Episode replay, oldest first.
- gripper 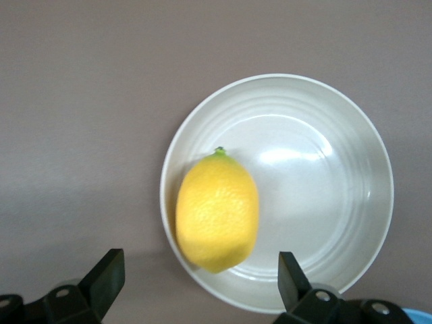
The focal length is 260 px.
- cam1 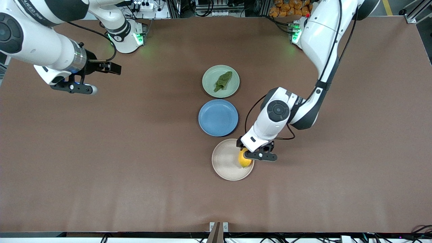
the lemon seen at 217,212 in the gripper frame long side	0.09 metres
